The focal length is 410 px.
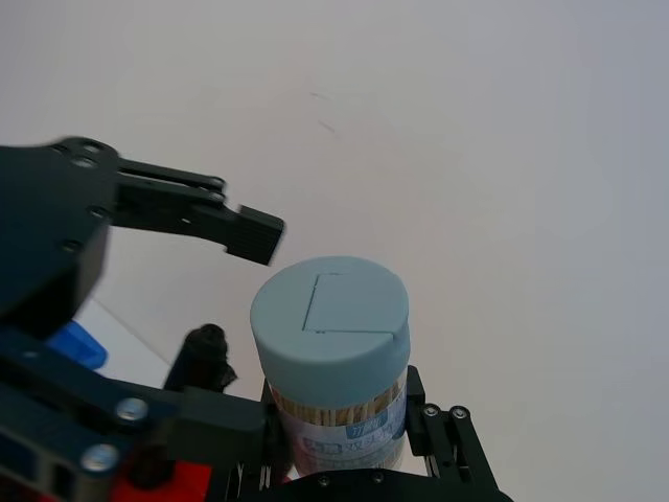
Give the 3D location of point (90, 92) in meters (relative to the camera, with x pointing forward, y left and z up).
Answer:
(0.542, 0.320, 0.211)

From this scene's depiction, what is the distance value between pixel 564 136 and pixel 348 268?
0.310 metres

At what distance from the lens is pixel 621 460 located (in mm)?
349

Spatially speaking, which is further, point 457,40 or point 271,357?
point 457,40

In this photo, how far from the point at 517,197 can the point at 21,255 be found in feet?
1.191

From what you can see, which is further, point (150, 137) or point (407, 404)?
point (150, 137)

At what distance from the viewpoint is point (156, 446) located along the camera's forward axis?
85mm

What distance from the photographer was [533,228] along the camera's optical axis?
1.184 feet

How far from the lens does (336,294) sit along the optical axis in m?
0.117

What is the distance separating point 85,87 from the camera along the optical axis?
545 mm

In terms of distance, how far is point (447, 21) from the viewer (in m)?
0.374

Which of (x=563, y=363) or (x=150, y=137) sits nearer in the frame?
(x=563, y=363)

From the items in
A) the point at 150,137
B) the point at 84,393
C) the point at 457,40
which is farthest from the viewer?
the point at 150,137

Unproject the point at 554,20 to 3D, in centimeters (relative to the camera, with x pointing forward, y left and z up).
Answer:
(34.3, -18.8, 19.5)

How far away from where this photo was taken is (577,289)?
1.153 ft

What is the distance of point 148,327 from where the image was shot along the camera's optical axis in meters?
0.537

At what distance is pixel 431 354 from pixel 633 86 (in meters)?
0.284

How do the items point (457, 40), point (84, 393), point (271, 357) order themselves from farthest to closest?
point (457, 40), point (271, 357), point (84, 393)

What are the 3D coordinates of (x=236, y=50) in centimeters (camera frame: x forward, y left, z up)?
(45.8, 10.6, 22.5)

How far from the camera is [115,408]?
0.077m

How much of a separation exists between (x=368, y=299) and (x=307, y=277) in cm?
2.1

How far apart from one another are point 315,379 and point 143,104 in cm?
51.7

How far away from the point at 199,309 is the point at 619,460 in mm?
450
